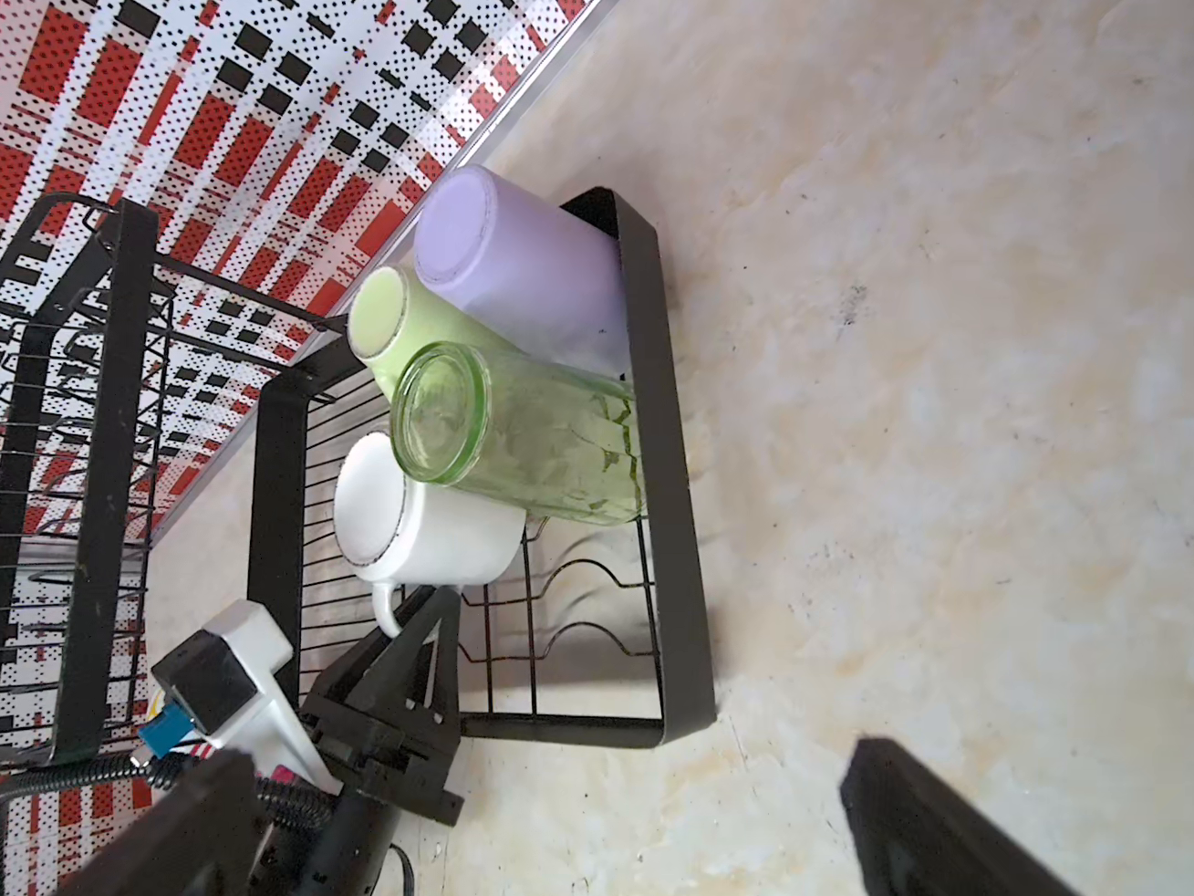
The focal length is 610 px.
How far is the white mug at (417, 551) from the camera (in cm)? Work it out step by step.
Real size ≈ 9.2 cm
Edges: (333, 505), (475, 583)
Size in the image = sqrt((475 - 333)^2 + (583 - 505)^2) = 162 px
Depth = focal length * real size / size in the image = 610 * 9.2 / 162 = 34.6 cm
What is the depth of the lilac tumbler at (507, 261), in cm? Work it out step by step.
Real size ≈ 12.2 cm
Edges: (419, 214), (624, 324)
Size in the image = sqrt((624 - 419)^2 + (324 - 214)^2) = 233 px
Depth = focal length * real size / size in the image = 610 * 12.2 / 233 = 31.9 cm
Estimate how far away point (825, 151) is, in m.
0.355
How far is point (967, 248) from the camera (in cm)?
30.1
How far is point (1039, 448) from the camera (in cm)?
27.0
